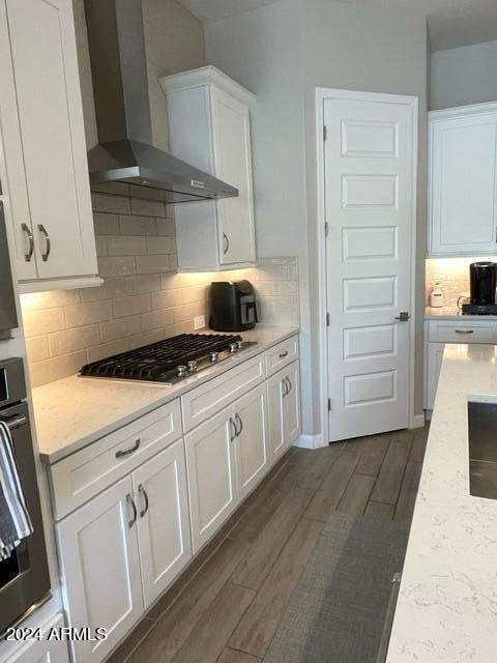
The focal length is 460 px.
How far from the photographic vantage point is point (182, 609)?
1959 millimetres

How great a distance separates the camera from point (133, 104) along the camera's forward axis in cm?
228

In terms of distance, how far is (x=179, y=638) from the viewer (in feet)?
5.95

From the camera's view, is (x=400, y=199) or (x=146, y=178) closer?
(x=146, y=178)

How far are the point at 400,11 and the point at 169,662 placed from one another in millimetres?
3921

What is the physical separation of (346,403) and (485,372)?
1677 mm

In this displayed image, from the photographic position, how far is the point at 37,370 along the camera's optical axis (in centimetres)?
205

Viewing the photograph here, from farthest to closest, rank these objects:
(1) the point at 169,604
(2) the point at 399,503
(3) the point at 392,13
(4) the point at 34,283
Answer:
(3) the point at 392,13 > (2) the point at 399,503 > (1) the point at 169,604 > (4) the point at 34,283

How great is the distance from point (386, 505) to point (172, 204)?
87.3 inches

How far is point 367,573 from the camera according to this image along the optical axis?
2111mm

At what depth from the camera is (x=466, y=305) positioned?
145 inches

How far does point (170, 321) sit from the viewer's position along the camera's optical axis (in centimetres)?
294

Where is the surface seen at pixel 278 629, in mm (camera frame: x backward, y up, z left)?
(-1830, -1175, -116)

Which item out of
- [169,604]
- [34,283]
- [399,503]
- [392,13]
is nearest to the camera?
[34,283]

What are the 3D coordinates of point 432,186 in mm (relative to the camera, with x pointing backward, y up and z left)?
(-3699, 1153, -1467)

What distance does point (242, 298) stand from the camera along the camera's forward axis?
10.4ft

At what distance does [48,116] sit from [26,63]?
0.17 meters

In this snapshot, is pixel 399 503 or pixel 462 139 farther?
pixel 462 139

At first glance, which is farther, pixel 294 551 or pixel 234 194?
pixel 234 194

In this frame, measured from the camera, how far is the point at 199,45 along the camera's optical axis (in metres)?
3.22

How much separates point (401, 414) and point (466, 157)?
6.76 ft

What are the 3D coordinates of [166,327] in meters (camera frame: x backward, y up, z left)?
(-2.90, 0.02, 0.51)

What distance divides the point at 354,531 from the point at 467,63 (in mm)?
3763
